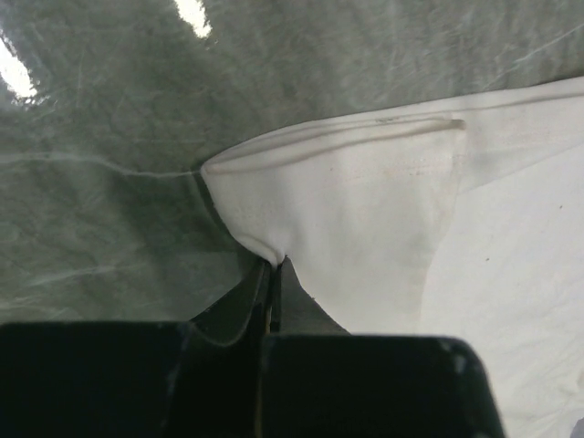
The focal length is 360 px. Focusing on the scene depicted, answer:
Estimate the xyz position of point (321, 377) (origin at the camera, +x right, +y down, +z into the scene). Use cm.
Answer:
(0.3, 1.4, 3.1)

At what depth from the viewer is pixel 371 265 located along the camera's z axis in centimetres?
18.9

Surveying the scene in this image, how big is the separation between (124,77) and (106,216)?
0.048 meters

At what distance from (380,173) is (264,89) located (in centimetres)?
6.7

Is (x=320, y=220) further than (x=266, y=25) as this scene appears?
Yes

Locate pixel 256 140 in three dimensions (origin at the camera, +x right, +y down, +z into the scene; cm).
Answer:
(-1.3, -3.1, 13.5)

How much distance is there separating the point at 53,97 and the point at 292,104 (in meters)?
0.077

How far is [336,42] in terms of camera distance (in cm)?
13.1

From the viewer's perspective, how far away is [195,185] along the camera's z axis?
5.25 inches

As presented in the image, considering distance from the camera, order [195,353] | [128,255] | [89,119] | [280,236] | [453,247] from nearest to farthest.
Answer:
[195,353] < [89,119] < [128,255] < [280,236] < [453,247]

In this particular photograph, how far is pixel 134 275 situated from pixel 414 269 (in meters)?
0.147

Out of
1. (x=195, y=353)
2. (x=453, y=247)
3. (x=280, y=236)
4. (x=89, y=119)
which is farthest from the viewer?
(x=453, y=247)

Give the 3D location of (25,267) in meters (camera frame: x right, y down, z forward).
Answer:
(-0.092, 0.016, 0.122)

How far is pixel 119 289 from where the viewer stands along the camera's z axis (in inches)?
5.50

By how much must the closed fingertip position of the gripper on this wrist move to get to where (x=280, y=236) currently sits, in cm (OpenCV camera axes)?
(0.1, -1.1, 0.9)

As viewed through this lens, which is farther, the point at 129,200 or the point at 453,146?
the point at 453,146

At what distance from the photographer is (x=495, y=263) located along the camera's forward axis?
0.236 metres

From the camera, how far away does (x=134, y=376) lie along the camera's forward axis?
0.101 ft

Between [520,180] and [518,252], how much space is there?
0.061 meters

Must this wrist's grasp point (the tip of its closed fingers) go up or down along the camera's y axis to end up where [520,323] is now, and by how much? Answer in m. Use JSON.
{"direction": "down", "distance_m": 0.066}

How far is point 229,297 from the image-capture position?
0.097 meters

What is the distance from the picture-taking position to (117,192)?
0.404 ft

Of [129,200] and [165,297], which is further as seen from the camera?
[165,297]

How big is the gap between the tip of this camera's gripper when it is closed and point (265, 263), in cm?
1.8

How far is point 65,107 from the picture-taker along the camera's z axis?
0.106m

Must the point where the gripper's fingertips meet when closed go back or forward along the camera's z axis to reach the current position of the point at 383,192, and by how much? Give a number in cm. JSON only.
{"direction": "forward", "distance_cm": 2.0}

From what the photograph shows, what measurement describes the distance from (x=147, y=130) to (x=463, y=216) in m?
0.170
